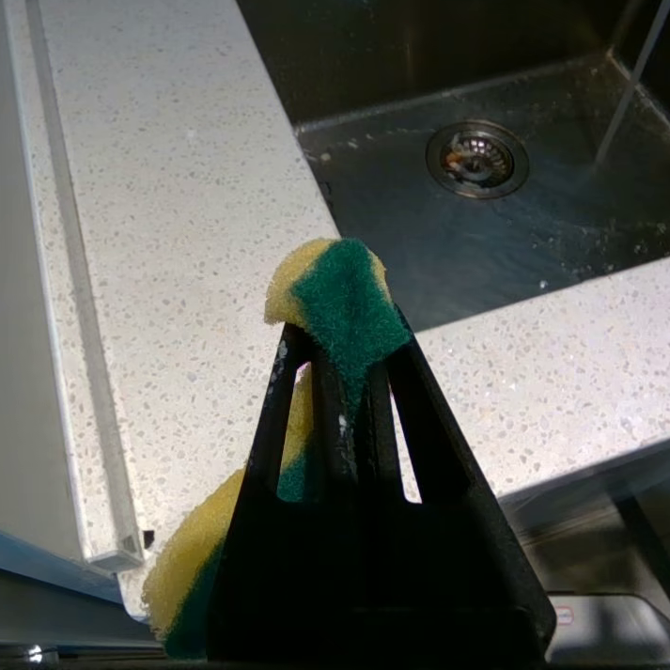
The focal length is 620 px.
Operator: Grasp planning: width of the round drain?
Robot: about 11.3 centimetres
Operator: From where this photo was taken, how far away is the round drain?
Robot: about 67.6 centimetres
